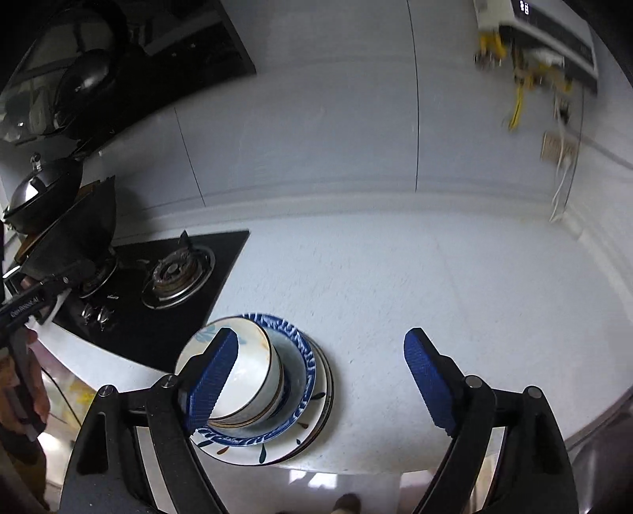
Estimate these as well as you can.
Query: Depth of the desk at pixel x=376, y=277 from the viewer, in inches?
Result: 17.7
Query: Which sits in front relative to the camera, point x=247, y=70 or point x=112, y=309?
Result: point x=247, y=70
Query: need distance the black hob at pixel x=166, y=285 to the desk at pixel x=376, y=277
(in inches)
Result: 17.2
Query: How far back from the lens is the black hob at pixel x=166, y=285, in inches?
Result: 17.7
